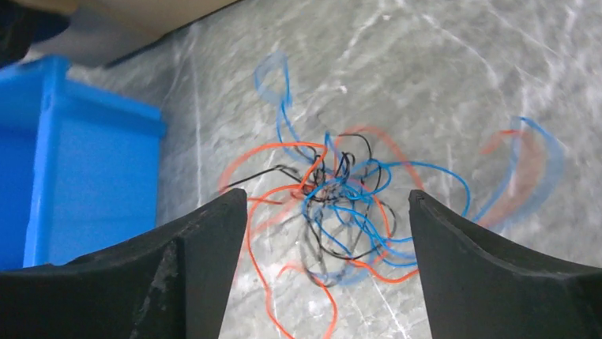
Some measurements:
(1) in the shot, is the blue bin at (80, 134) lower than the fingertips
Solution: no
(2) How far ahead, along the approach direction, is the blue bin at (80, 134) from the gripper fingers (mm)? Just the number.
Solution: 104
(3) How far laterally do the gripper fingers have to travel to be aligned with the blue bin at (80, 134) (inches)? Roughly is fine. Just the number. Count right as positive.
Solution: -8
